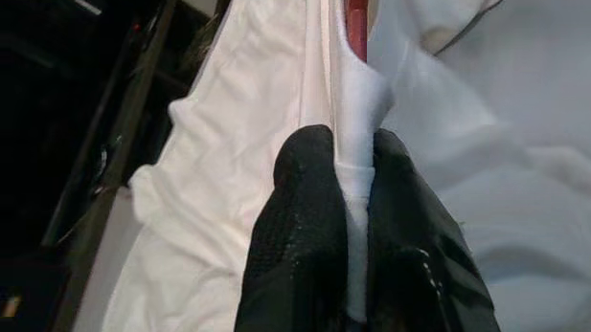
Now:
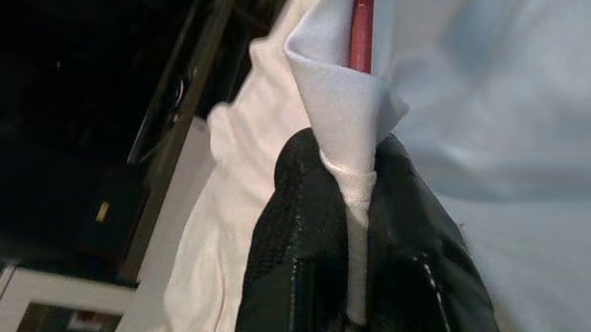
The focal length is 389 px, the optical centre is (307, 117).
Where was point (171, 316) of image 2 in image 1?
out of view
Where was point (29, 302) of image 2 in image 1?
out of view
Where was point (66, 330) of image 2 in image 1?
out of view
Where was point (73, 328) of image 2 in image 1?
out of view
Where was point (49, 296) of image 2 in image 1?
out of view
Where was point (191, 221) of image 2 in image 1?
[116, 292]
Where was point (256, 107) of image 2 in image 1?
[179, 163]
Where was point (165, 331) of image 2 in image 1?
out of view
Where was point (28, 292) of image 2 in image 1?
out of view
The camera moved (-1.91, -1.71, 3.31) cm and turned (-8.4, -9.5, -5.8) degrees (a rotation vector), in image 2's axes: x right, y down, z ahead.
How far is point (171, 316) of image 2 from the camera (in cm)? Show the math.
Same point in image 1: out of view, so can't triangulate
Depth by eye ≈ 49.9 cm
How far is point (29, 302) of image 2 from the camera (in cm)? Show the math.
Same point in image 1: out of view, so can't triangulate
Depth by eye ≈ 92.2 cm
